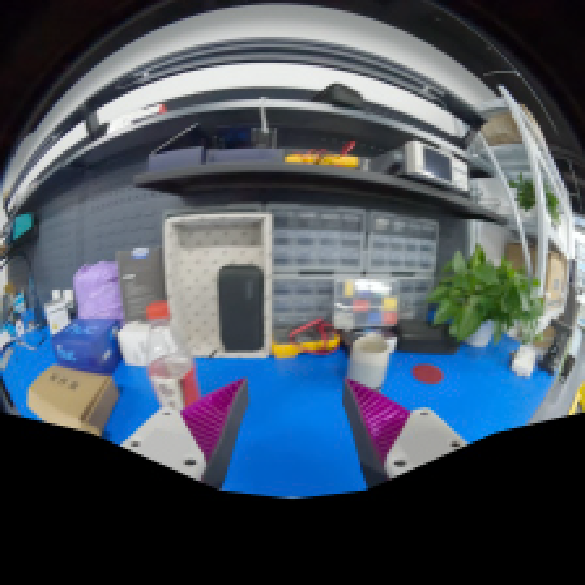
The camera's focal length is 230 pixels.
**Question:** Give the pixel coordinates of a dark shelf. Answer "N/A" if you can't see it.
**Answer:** (288, 168)

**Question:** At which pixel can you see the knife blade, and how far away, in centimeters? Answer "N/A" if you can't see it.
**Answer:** N/A

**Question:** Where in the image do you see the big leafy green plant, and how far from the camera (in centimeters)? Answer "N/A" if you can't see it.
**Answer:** (487, 293), 46.5 cm

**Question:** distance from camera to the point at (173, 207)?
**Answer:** About 65.2 cm

